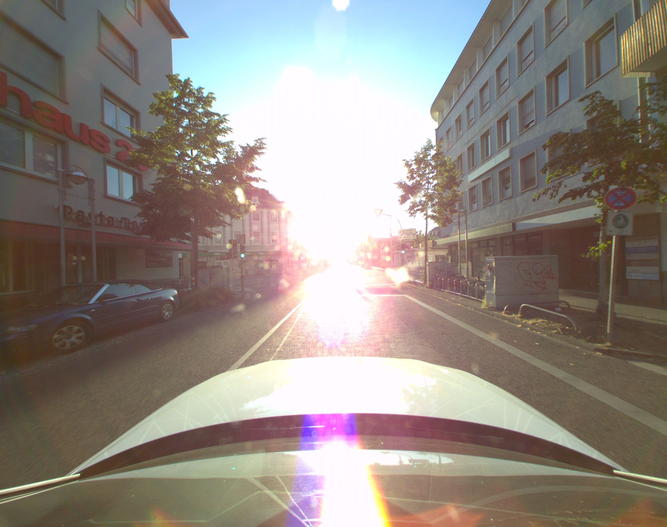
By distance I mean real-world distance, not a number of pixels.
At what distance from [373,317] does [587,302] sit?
7.25 metres

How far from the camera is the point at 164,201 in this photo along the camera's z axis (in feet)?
33.9

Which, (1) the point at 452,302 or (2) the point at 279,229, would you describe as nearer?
(1) the point at 452,302

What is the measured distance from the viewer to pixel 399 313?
24.3 ft

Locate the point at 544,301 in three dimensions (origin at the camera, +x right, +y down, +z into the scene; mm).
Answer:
(6048, 1150, 7299)

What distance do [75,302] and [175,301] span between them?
275 cm

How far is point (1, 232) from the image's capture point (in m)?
6.19

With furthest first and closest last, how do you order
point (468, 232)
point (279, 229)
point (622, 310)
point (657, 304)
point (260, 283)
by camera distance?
1. point (279, 229)
2. point (260, 283)
3. point (468, 232)
4. point (657, 304)
5. point (622, 310)

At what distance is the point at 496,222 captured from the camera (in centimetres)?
1566

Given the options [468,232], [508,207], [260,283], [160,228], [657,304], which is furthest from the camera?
[260,283]

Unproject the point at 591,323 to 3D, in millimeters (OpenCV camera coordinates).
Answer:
(5438, 1305, 5348)

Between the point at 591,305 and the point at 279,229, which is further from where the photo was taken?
the point at 279,229

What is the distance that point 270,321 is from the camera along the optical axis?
709cm

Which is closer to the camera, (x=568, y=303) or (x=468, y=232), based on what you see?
(x=568, y=303)

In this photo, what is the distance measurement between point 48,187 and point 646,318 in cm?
1797

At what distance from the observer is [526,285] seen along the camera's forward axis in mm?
7878

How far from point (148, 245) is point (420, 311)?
1110 centimetres

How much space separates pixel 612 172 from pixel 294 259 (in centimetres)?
4733

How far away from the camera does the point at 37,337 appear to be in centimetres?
446

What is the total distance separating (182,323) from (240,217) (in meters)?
5.43

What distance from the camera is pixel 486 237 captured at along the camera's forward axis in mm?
14848

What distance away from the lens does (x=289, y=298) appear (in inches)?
446

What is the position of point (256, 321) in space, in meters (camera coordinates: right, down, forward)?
(-2.27, 1.63, 6.94)
